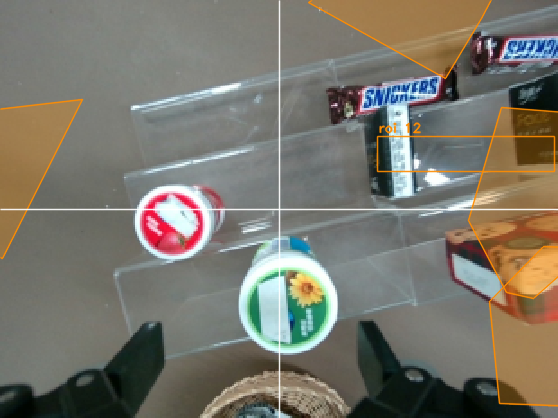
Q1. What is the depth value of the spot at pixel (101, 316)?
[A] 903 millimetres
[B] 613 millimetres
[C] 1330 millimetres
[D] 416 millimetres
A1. [D] 416 millimetres

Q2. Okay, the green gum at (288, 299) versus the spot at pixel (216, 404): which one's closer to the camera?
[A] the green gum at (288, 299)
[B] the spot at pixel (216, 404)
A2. [A] the green gum at (288, 299)

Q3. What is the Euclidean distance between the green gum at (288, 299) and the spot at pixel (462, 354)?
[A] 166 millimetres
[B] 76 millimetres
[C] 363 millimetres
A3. [C] 363 millimetres

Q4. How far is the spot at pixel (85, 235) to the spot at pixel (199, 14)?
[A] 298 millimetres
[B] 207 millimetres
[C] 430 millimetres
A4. [A] 298 millimetres

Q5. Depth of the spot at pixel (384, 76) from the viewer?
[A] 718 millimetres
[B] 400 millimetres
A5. [B] 400 millimetres

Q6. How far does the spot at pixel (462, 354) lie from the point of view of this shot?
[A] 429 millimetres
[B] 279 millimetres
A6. [A] 429 millimetres

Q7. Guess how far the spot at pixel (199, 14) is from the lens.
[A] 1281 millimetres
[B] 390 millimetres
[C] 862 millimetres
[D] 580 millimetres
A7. [B] 390 millimetres

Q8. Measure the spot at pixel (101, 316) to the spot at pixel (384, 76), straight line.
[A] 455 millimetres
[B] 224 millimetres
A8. [A] 455 millimetres

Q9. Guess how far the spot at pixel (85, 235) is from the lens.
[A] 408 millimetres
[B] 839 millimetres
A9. [A] 408 millimetres

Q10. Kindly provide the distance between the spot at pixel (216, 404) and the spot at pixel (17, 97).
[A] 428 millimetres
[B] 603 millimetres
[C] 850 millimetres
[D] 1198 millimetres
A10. [A] 428 millimetres

